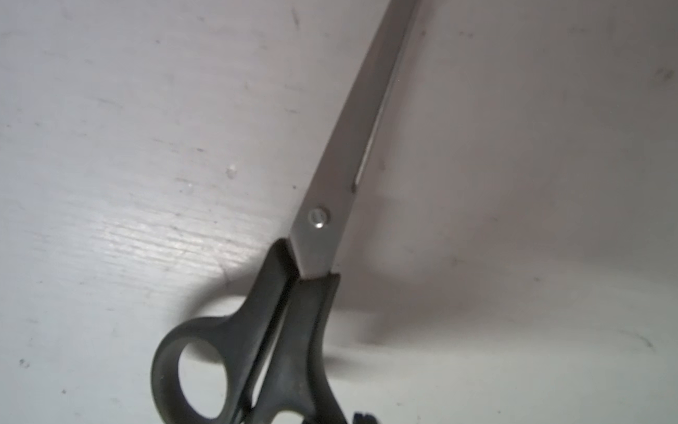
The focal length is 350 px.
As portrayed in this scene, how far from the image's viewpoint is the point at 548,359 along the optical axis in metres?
0.111

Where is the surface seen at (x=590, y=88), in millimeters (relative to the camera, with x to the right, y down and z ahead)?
(58, -26, 84)

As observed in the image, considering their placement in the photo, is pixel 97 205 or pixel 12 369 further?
pixel 12 369

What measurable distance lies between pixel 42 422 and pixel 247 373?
100 mm

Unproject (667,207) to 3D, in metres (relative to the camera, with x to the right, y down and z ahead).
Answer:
(0.086, -0.001, 0.094)

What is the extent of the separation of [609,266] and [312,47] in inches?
3.83

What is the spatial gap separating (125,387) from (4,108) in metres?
0.087

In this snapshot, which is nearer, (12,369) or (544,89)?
(544,89)

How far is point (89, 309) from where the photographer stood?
0.107 meters

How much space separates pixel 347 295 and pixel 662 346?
99 millimetres

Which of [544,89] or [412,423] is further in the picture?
[412,423]

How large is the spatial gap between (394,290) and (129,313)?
3.26 inches

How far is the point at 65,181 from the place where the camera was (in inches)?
3.64

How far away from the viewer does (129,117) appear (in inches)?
3.41

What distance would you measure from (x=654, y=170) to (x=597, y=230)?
1.8 cm

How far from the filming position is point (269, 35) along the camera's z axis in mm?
81

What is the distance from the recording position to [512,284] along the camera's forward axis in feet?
0.335

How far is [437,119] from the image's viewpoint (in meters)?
0.087

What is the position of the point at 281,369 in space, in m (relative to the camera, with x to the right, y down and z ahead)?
(-0.014, 0.037, 0.086)

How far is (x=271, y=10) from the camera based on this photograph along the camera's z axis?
0.260ft

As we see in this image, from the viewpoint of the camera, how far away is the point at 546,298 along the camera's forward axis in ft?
0.340
